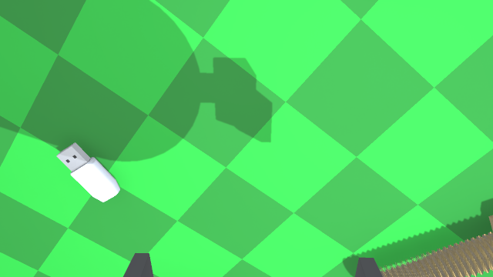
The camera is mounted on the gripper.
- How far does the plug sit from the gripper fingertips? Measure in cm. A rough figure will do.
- about 12 cm
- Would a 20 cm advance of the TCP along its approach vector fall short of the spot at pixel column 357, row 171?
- no
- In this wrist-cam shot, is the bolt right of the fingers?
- yes
